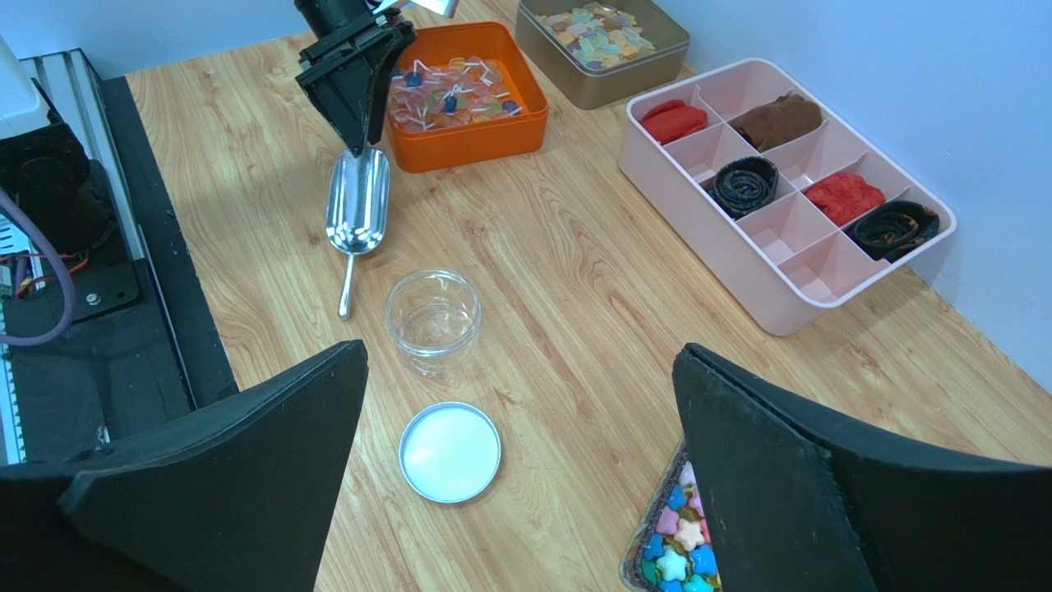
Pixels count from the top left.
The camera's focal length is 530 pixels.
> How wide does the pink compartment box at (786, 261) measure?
Just about 12.1 inches.
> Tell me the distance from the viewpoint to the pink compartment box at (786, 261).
That's 20.9 inches.
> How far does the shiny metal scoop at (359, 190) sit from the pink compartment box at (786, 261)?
Around 17.1 inches, point to point.
